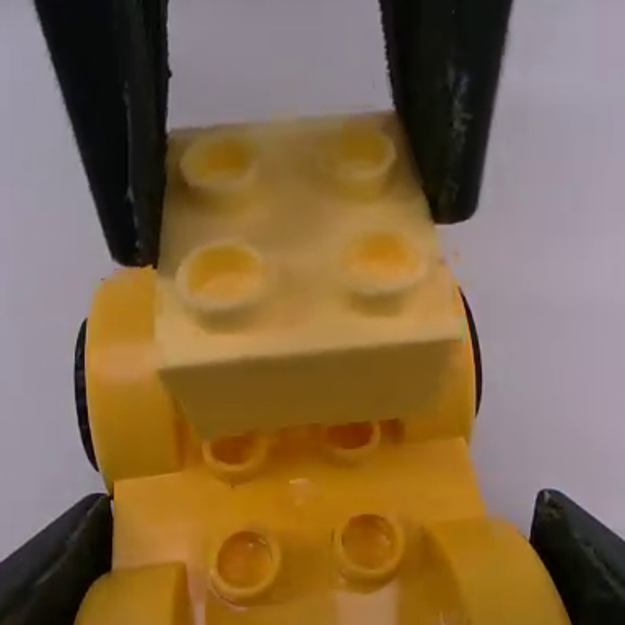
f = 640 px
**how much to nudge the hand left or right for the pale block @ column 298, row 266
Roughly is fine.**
4 mm to the left

